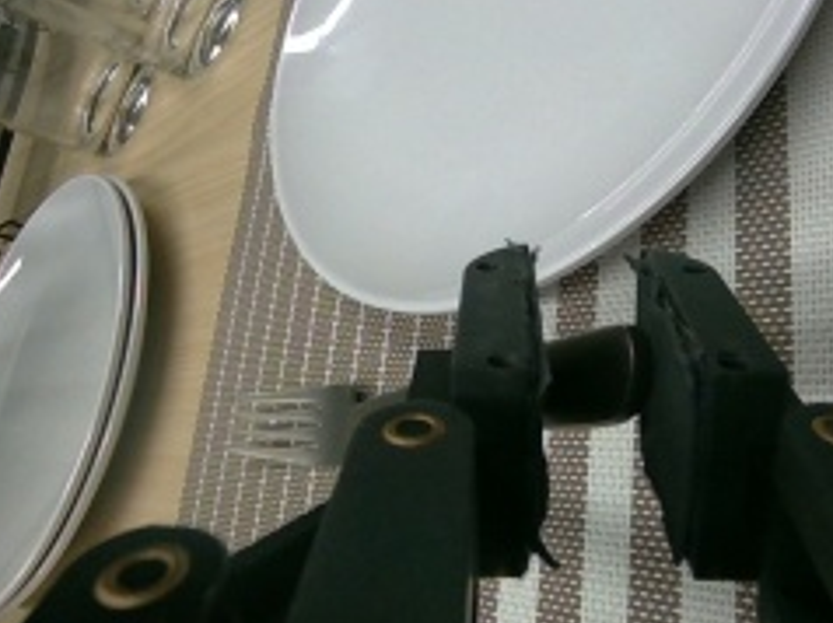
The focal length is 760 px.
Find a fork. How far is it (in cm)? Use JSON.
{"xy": [299, 425], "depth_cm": 23.3}
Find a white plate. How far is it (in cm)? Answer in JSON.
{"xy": [47, 369], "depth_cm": 37.4}
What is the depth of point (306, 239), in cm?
23.0
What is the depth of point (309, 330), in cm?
24.7
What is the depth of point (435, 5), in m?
0.246
